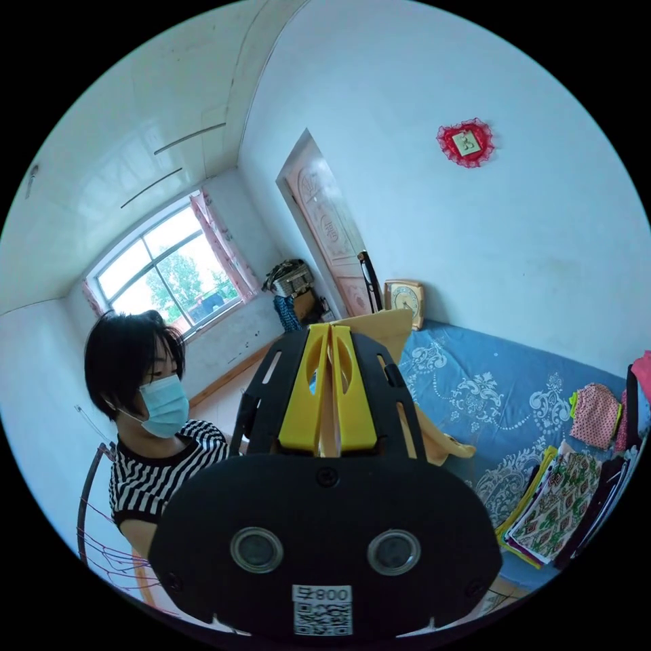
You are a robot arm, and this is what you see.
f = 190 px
Input: What is the distance between the camera and point (227, 343) in m? Digits only.
Output: 4.03
Input: Okay, point (454, 417) versus point (211, 318): which one's closer to the camera?
Output: point (454, 417)
Input: Who is nearer to the camera, point (280, 277) or point (414, 206)?
Output: point (414, 206)
Input: Estimate the distance that separates point (454, 417) and point (414, 206). Give it in m. Digits only.
Output: 1.47
Input: Which is closer to where the photo was taken from, point (398, 171) or point (300, 236)?
Output: point (398, 171)
